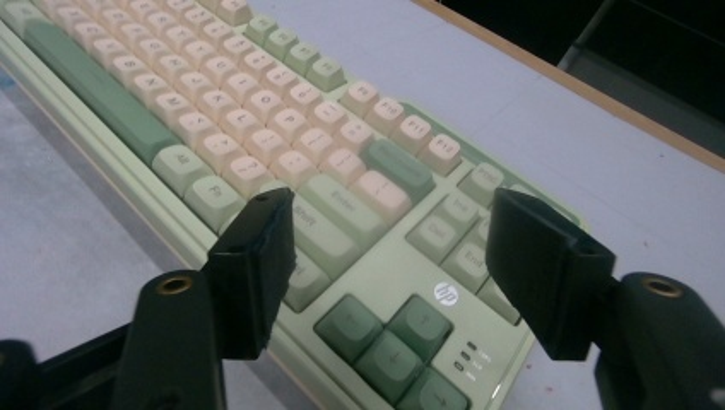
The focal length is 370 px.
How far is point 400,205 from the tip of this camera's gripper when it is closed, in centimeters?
5.8

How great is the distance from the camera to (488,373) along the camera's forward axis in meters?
0.135

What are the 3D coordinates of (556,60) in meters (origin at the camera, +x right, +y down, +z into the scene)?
(0.786, -0.582, 1.490)

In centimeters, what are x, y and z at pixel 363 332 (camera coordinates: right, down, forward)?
(0.1, 4.4, 12.9)

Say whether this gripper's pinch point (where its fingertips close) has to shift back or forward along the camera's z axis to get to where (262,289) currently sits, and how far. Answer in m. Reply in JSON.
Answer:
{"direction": "back", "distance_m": 0.039}

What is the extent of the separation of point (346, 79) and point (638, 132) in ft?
0.973

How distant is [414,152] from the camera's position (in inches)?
7.73

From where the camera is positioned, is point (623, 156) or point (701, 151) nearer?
point (623, 156)

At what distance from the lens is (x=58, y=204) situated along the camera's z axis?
16.3cm

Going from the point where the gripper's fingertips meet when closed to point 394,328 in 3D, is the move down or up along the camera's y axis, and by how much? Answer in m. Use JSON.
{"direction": "down", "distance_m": 0.039}

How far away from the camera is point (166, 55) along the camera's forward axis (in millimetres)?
206

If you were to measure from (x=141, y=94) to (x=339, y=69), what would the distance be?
10.5cm

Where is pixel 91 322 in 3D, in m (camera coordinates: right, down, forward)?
(-0.100, 0.043, 0.136)

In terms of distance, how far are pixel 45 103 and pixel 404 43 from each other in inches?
11.06

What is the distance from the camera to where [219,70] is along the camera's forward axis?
203 mm

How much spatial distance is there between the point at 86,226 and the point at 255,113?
0.092 metres

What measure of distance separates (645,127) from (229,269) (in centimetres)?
46.7

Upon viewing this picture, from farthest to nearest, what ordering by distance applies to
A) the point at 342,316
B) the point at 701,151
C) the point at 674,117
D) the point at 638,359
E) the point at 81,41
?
1. the point at 674,117
2. the point at 701,151
3. the point at 81,41
4. the point at 342,316
5. the point at 638,359

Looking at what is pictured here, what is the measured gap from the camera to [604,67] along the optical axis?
1.388 meters

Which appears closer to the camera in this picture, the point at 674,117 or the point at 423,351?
the point at 423,351

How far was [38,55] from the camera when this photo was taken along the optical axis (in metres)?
0.194

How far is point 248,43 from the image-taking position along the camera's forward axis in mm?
220

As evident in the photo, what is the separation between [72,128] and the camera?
0.570 ft

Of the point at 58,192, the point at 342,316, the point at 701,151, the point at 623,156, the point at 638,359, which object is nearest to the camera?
the point at 638,359

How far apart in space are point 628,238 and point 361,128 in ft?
0.638

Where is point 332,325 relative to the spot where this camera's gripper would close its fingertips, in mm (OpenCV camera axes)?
(-19, 36, 18)

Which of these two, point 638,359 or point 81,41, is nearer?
point 638,359
